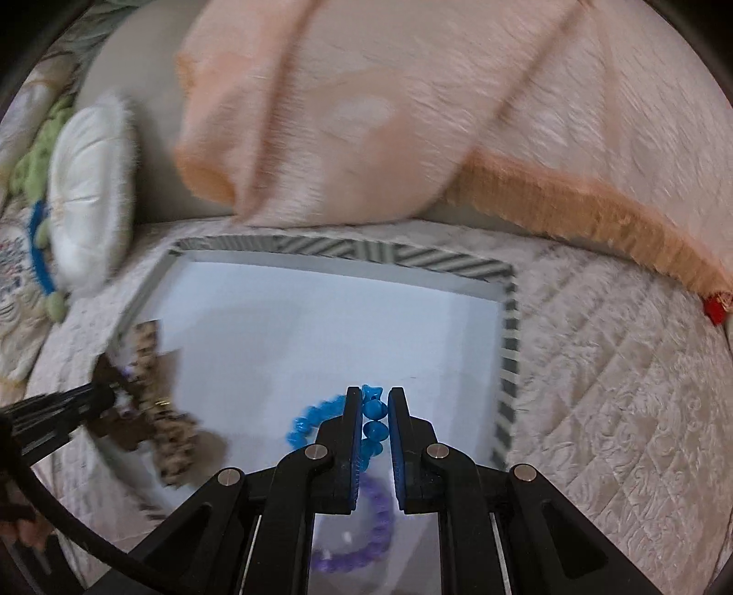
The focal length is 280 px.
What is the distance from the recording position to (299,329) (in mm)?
202

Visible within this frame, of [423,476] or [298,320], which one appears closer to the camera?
[423,476]

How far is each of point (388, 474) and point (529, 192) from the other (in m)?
0.217

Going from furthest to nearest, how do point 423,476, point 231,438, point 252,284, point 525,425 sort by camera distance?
point 252,284
point 231,438
point 525,425
point 423,476

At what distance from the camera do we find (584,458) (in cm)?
12.0

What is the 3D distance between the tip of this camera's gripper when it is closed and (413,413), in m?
0.040

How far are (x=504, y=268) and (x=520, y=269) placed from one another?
2.16 inches

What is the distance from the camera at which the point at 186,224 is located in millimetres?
388

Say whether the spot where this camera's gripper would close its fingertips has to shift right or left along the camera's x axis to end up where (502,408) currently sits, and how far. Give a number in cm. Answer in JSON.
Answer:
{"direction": "right", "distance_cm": 6.6}

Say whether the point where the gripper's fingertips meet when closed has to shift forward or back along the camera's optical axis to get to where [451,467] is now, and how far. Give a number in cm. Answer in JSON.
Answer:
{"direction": "back", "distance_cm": 6.5}

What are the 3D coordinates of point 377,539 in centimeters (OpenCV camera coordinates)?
(0.5, 11.2, 11.6)

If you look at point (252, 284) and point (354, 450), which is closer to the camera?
point (354, 450)

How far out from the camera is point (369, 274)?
0.215 metres

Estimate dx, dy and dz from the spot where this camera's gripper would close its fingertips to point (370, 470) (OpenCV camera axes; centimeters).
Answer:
(0.0, 4.3, 1.2)

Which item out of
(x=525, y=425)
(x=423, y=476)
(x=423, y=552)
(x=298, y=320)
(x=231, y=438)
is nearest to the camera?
(x=423, y=476)

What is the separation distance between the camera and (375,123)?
0.581 feet

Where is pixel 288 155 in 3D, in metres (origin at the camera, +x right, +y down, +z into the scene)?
(-0.080, -0.170, 0.240)

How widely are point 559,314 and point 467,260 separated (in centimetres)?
8.5

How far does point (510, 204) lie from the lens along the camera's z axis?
0.190 m

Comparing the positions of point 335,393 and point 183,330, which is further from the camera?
point 183,330

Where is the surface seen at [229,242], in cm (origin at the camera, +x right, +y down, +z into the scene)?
(-13.3, -7.8, 23.9)

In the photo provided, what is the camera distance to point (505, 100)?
12.7 cm

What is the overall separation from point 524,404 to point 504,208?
0.495 feet

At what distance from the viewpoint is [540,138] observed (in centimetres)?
13.8

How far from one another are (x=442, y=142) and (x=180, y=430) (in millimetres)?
255

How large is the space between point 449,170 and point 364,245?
0.087 meters

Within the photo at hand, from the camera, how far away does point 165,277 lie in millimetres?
251
